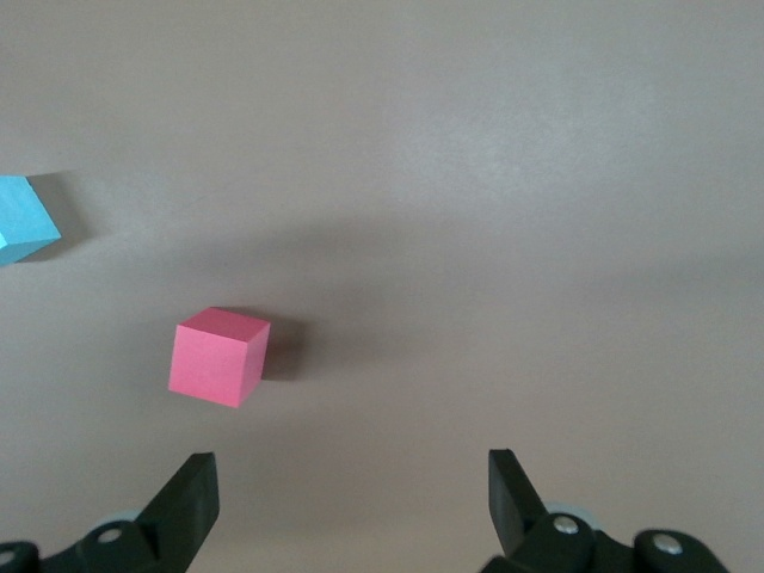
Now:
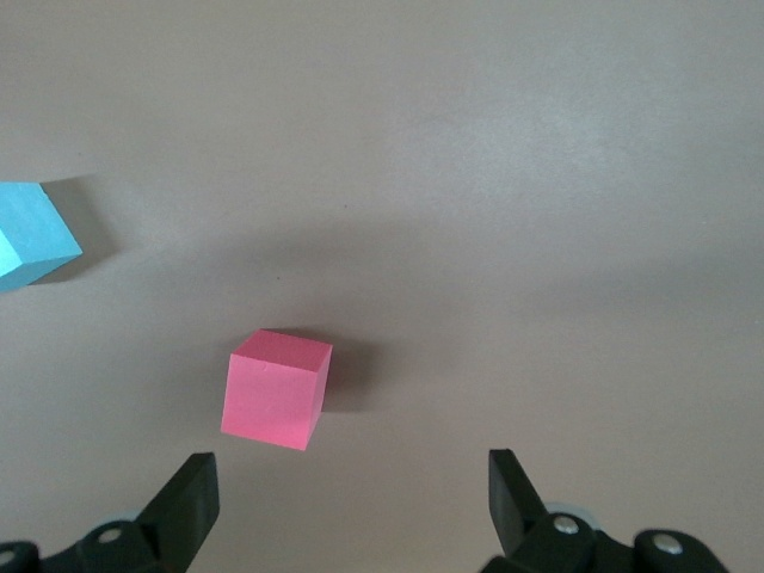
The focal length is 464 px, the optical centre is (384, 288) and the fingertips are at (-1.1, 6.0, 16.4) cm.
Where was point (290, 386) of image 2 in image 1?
[226, 353]
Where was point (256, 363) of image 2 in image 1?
[198, 333]
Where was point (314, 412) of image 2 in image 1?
[250, 377]
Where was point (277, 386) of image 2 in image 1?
[215, 353]
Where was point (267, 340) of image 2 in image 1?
[213, 316]
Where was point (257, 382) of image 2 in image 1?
[198, 349]
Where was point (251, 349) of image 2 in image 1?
[196, 322]
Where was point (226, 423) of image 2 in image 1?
[172, 383]
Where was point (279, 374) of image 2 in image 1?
[217, 343]
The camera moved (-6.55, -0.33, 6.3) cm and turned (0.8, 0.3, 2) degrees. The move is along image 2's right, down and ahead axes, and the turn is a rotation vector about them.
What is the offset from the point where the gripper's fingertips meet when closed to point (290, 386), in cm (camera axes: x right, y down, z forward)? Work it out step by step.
Same point in image 1: (226, 353)
Lens distortion: small
With the camera's turn undone = (226, 353) rotated by (-0.8, -0.3, -2) degrees = (225, 365)
Shift in x = 225 - 290 = -65 px
Pixels from centre = 225 - 384 = -159 px
Depth = (focal length × move right - pixels from centre × move ahead) / shift = (464 × (-6.55) - (-159) × 6.3) / (-65) = (-3039.2 - (-1001.7)) / (-65) = -2037.5 / (-65) = 31.3 cm
Right of the camera = (x - centre x) × depth / focal length = (290 - 384) × 31.3 / 464 = -6.3 cm
Down from the camera = (y - centre y) × depth / focal length = (386 - 288) × 31.3 / 464 = 6.6 cm
Offset = (right, down, depth) - fingertips = (-6.3, 6.6, 31.3) - (-1.1, 6.0, 16.4) = (-5.2, 0.6, 14.9) cm
Between the fingers? no
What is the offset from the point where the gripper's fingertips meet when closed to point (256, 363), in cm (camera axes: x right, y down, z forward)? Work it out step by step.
Same point in image 1: (198, 333)
Lens distortion: small
With the camera's turn undone = (198, 333) rotated by (-0.8, -0.3, -2) degrees = (197, 346)
Shift in x = 197 - 256 = -59 px
Pixels from centre = 197 - 384 = -187 px
Depth = (focal length × move right - pixels from centre × move ahead) / shift = (464 × (-6.55) - (-187) × 6.3) / (-59) = (-3039.2 - (-1178.1)) / (-59) = -1861.1 / (-59) = 31.5 cm
Right of the camera = (x - centre x) × depth / focal length = (256 - 384) × 31.5 / 464 = -8.7 cm
Down from the camera = (y - centre y) × depth / focal length = (363 - 288) × 31.5 / 464 = 5.1 cm
Offset = (right, down, depth) - fingertips = (-8.7, 5.1, 31.5) - (-1.1, 6.0, 16.4) = (-7.6, -0.9, 15.1) cm
Between the fingers? no
